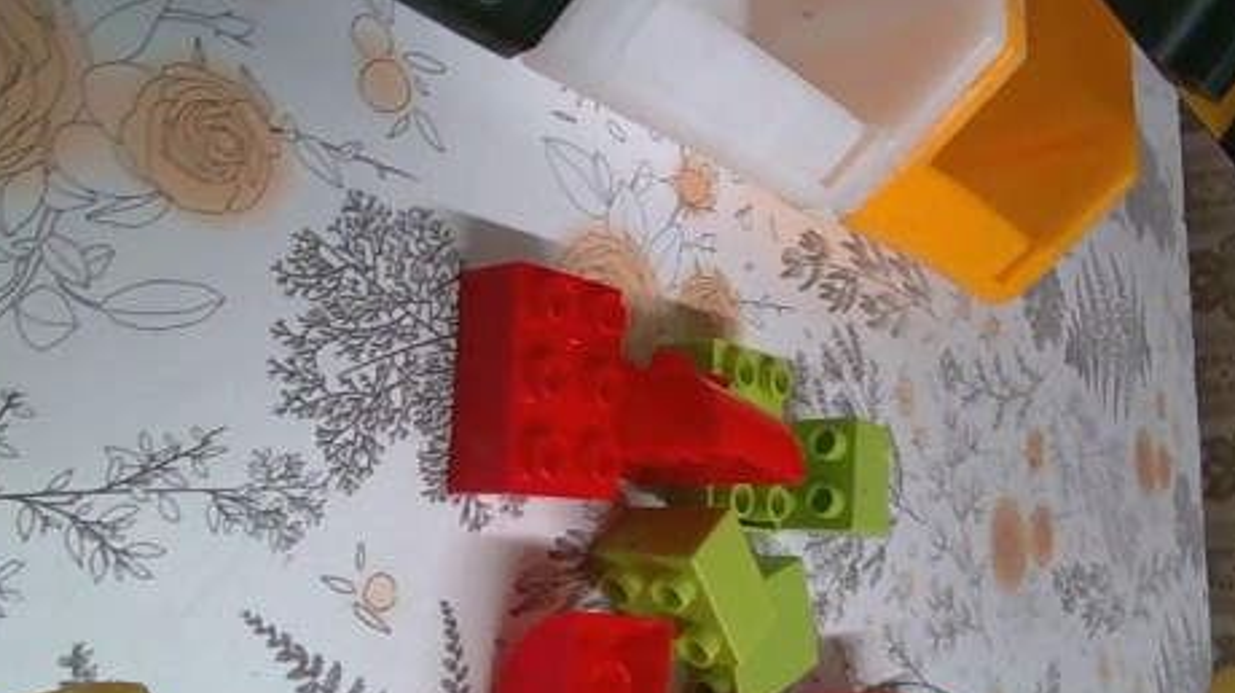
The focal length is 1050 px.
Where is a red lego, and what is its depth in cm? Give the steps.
Pixel: (540, 363)
Edges: (534, 492), (546, 269)
Apparent size = √((546 − 534)² + (492 − 269)²) = 223 px
Real size ≈ 4.6 cm
Depth = focal length × real size ÷ apparent size = 1050 × 4.6 ÷ 223 = 21.7 cm
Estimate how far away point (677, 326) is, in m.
0.28
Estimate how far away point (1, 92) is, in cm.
15.9
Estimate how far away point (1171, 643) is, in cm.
62.4
